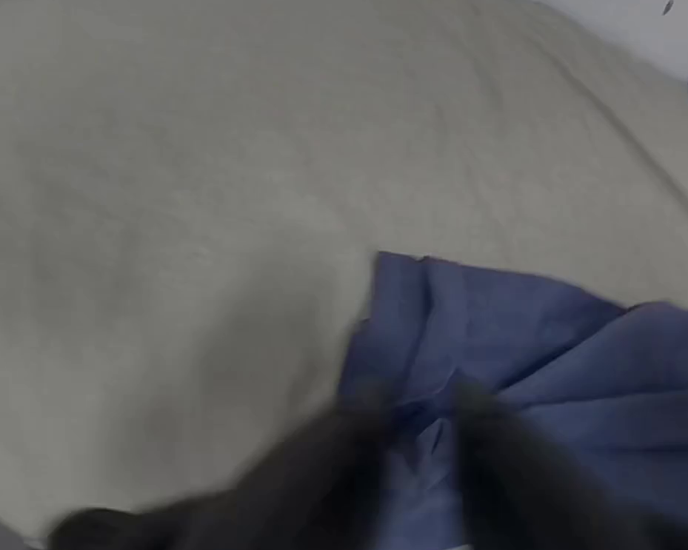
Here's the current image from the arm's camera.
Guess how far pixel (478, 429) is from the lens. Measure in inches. 3.2in.
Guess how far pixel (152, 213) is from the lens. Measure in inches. 9.2in.
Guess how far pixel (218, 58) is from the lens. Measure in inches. 13.2in.
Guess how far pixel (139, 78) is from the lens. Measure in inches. 11.7in.
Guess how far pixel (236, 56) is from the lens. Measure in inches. 13.5in.
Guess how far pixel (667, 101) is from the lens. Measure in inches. 25.6in.
